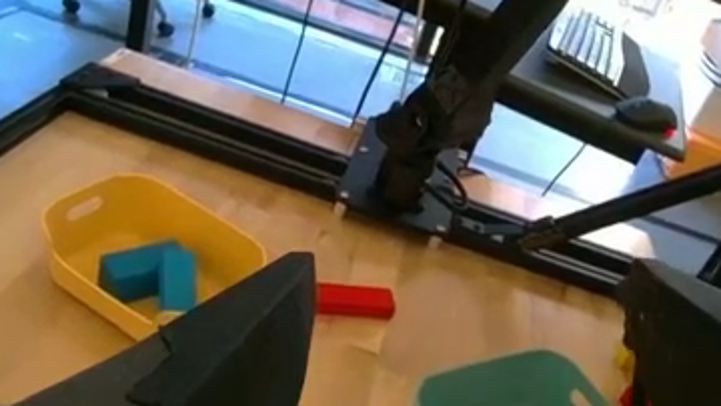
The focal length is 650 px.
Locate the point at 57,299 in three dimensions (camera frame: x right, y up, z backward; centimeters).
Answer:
(-22.4, -7.1, -50.4)

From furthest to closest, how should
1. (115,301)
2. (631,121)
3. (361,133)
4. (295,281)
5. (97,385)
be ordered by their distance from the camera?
(631,121)
(361,133)
(115,301)
(295,281)
(97,385)

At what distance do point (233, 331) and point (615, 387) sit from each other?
58.9 cm

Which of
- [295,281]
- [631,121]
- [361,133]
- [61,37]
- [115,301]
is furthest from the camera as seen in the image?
[61,37]

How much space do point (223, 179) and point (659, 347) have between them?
0.619 m

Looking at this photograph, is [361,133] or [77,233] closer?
[77,233]

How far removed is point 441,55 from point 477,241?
0.671 feet

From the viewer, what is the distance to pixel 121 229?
1.818 feet

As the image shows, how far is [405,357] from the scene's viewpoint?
0.552 m

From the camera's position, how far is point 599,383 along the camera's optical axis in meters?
0.587

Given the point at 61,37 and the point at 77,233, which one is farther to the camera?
the point at 61,37

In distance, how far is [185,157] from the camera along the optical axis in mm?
695

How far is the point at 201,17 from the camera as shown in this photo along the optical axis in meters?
3.015

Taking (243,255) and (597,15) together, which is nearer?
(243,255)

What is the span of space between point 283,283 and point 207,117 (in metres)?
0.666

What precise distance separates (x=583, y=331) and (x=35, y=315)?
0.485m

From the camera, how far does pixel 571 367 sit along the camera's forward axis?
507 millimetres

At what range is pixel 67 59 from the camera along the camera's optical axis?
249.4 centimetres

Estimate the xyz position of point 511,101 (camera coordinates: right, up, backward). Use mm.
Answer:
(239, 161, -998)

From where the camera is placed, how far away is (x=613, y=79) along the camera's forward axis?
1.040 m

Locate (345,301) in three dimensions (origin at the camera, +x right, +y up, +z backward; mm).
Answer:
(-11, -84, -567)

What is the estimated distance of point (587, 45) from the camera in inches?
44.48

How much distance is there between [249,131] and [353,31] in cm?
257.4
